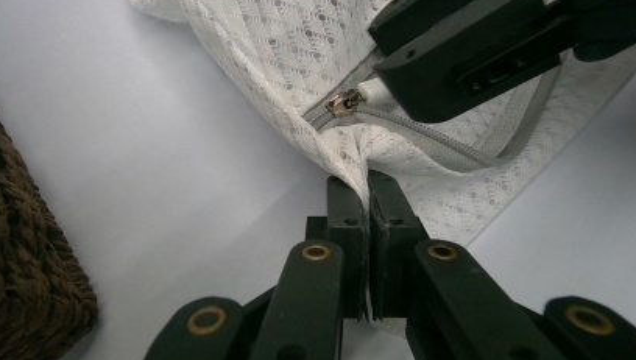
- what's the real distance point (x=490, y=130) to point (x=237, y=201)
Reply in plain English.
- Straight line: 0.098 meters.
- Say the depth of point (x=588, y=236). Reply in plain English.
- It's 0.111 meters away.
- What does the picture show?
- A black gripper pinches a white mesh fabric item with a zip, while another black device reaches in from the upper right and a brown woven object sits at the left.
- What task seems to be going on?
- The robot seems to be opening or closing the zip on a white mesh bag.
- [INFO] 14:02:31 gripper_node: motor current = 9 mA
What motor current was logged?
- The logged motor current was 9 mA.
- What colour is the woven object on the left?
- Dark brown
